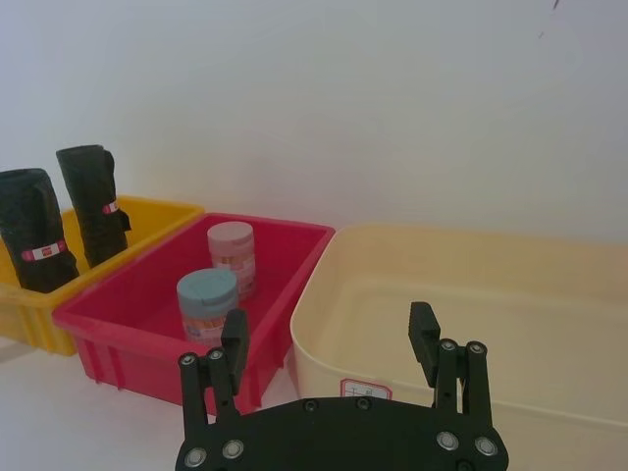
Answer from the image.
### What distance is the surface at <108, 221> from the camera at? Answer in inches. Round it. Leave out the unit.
18

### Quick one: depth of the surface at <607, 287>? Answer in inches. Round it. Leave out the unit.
16

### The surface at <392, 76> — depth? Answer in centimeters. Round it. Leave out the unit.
43

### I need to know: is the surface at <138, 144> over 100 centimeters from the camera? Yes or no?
no

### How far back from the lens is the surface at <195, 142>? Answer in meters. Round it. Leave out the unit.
0.55

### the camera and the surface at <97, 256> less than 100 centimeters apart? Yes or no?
yes

